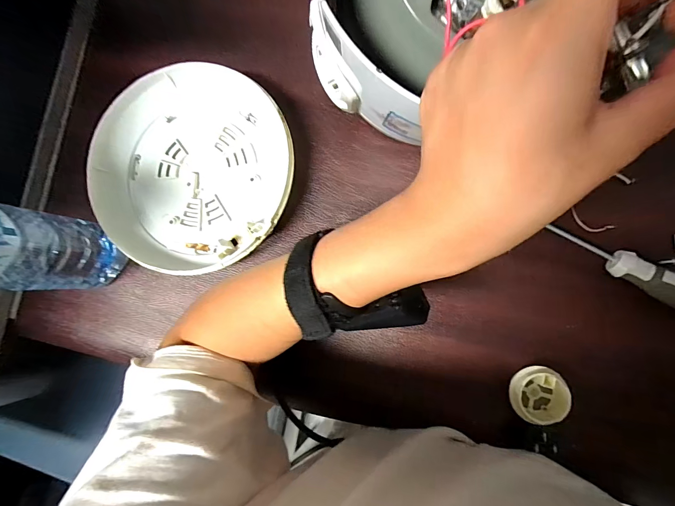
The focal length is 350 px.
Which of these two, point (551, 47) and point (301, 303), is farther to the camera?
point (301, 303)

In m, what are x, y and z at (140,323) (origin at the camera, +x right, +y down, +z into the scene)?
(-0.208, 0.075, 0.366)

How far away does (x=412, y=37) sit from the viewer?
194 mm

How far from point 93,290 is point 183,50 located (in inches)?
13.91

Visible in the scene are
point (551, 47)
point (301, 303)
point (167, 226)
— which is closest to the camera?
point (551, 47)

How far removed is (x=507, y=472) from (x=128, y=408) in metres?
0.26

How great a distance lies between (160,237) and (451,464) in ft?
1.08

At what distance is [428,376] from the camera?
12.59 inches

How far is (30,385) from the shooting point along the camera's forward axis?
1.604 ft

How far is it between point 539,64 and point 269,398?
26.4 cm

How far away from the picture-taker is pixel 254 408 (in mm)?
264

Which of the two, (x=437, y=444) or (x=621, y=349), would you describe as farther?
(x=621, y=349)

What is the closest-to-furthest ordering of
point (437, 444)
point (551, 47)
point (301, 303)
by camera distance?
point (551, 47)
point (301, 303)
point (437, 444)

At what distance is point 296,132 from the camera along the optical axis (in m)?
0.36

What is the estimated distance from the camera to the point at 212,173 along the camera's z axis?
35.6 cm

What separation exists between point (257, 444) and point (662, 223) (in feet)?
1.28

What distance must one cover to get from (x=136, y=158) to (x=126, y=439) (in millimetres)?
290

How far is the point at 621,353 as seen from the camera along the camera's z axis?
0.984ft

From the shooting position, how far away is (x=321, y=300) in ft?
0.66

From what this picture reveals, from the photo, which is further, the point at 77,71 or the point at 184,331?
the point at 77,71

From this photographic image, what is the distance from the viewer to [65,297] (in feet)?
1.24

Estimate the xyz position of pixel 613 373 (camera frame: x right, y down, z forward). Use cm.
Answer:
(23.8, 10.4, 29.8)

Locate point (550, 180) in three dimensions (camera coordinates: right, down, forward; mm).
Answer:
(81, -28, 132)
